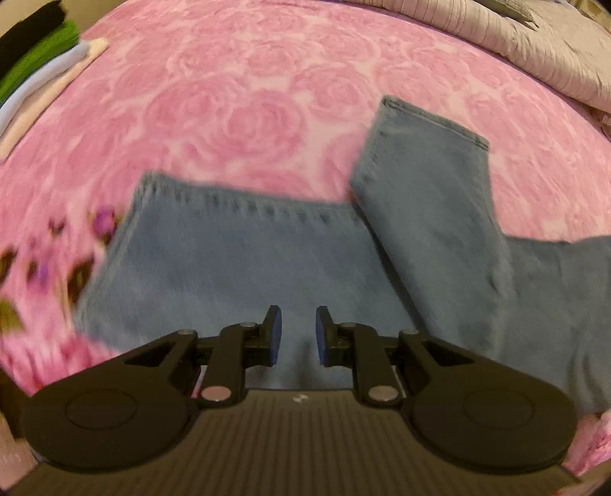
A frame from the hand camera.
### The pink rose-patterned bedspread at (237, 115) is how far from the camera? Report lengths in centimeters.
29.1 centimeters

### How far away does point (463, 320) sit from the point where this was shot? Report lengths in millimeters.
193 millimeters

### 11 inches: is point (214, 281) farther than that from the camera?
No

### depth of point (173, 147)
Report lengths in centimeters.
26.5 centimeters

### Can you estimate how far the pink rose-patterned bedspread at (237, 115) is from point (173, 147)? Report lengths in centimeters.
8.1 centimeters

